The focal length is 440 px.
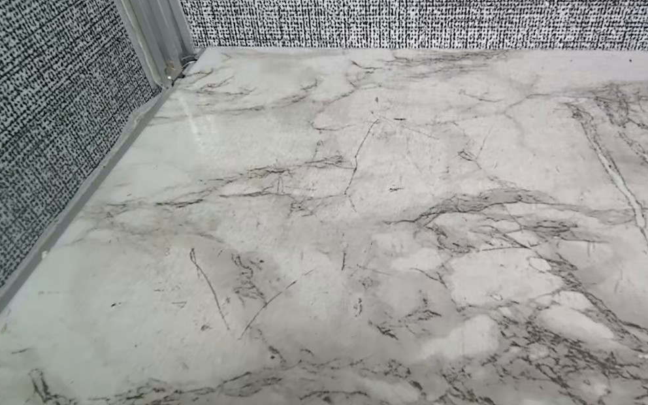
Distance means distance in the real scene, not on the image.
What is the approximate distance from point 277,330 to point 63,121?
0.283 m

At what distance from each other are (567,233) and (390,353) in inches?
4.87

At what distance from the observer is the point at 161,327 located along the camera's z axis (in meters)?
0.238

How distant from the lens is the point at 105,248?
28.1 cm

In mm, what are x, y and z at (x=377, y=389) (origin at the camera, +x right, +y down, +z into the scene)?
(26, 79, 197)

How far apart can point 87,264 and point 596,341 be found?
0.277 m

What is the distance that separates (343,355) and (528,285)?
10.2cm

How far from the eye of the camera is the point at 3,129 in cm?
34.4

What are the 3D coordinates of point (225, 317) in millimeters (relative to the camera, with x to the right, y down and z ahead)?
(-48, 56, 236)

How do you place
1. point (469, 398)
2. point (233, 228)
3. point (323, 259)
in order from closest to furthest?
point (469, 398)
point (323, 259)
point (233, 228)

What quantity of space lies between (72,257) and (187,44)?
284mm

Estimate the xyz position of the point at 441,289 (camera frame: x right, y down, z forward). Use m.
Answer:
(0.064, 0.043, 0.226)

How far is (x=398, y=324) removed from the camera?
0.217 metres

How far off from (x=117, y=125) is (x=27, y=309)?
23.6 centimetres

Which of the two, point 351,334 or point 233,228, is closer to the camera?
point 351,334

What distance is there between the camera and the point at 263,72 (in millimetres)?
406

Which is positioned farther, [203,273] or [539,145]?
[539,145]

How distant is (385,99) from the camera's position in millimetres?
353

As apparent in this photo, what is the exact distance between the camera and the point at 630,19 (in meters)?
0.381

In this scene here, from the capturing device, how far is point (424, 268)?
23.6 centimetres

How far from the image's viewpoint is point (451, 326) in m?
0.211

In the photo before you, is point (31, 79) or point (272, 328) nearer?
point (272, 328)

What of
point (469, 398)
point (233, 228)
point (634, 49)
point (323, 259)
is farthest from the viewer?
point (634, 49)
